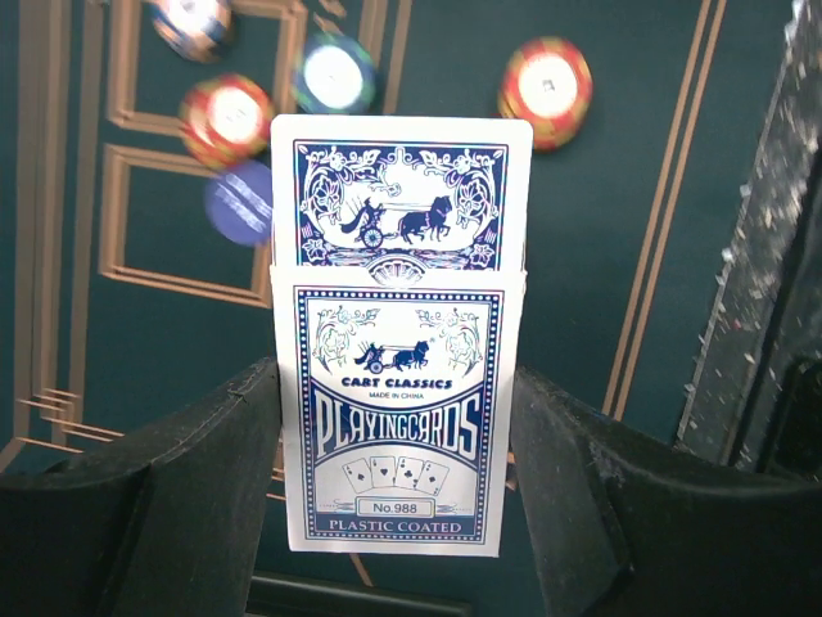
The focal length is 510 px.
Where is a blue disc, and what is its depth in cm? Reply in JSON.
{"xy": [240, 201], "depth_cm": 29.1}
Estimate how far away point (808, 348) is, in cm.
27.6
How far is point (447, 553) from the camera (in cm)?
15.2
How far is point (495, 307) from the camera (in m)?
0.130
